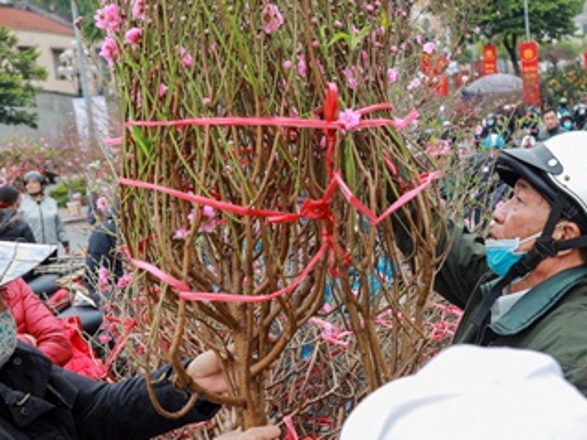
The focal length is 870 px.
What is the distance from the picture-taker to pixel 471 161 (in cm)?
695

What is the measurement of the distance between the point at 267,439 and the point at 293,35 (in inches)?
32.1

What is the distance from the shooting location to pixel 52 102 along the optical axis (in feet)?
144

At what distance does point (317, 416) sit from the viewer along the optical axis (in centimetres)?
282

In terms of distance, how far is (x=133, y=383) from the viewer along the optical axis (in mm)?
2312

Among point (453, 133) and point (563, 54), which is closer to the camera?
point (453, 133)

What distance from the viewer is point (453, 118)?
9.86m

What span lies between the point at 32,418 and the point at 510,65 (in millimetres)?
43000

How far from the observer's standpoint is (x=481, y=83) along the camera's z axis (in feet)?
65.7

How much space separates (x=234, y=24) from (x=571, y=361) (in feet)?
3.60

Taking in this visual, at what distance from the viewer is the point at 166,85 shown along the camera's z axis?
1.76 m

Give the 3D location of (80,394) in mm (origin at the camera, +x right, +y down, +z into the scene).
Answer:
(-518, 434, 2326)

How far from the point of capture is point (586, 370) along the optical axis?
198cm

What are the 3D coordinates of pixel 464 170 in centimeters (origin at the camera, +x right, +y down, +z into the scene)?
(125, -36, 627)

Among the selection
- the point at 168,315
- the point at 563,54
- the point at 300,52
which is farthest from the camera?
the point at 563,54

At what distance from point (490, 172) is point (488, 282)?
3.93m

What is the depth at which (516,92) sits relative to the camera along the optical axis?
22817 mm

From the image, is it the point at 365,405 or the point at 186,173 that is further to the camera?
the point at 186,173

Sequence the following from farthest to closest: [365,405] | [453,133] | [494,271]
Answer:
[453,133], [494,271], [365,405]

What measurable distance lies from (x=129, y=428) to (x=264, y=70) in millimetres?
1048

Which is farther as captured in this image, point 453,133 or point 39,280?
point 453,133

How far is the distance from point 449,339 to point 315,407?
648 millimetres

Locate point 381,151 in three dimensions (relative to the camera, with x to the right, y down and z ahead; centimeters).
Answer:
(19, -15, 189)
